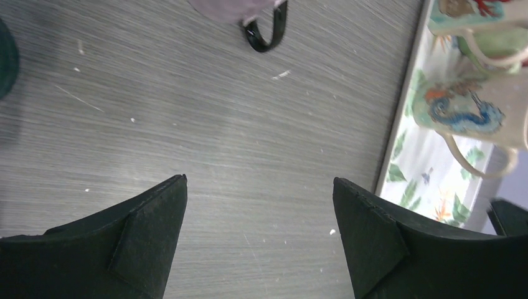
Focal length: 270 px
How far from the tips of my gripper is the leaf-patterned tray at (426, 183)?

438 mm

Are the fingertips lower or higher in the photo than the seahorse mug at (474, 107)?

lower

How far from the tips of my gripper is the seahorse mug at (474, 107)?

324 mm

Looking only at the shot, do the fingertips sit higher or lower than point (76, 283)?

higher

